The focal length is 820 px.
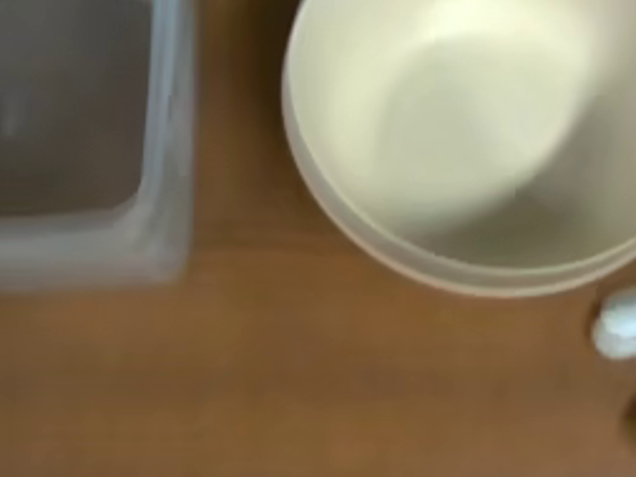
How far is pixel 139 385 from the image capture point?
36.1 centimetres

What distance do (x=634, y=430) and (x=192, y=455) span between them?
0.192m

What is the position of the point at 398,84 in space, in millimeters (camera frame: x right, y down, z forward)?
(38, -72, 388)

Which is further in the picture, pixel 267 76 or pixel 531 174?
pixel 267 76

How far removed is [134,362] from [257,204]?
91 mm

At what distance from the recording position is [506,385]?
350mm

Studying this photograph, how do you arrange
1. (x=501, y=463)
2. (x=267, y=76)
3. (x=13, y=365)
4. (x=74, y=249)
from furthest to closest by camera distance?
(x=267, y=76) > (x=13, y=365) > (x=501, y=463) > (x=74, y=249)

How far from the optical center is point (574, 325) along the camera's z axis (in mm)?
355

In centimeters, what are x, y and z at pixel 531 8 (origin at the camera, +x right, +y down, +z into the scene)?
(9.8, -10.5, 37.9)

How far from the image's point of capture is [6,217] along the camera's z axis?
388mm

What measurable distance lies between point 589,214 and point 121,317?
212 mm

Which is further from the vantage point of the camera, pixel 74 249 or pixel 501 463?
pixel 501 463

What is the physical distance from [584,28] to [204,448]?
0.253 m

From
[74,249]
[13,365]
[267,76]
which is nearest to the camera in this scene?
[74,249]

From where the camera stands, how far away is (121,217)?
0.919ft

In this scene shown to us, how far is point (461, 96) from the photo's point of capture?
1.269 ft

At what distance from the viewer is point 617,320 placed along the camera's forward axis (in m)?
0.348

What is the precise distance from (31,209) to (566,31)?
26.1 cm

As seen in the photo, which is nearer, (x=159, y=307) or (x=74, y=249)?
(x=74, y=249)

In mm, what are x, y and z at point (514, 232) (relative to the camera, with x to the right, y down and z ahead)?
(88, -2, 365)

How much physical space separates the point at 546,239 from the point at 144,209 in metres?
0.173

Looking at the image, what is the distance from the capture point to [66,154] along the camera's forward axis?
15.55 inches

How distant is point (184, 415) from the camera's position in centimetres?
35.6
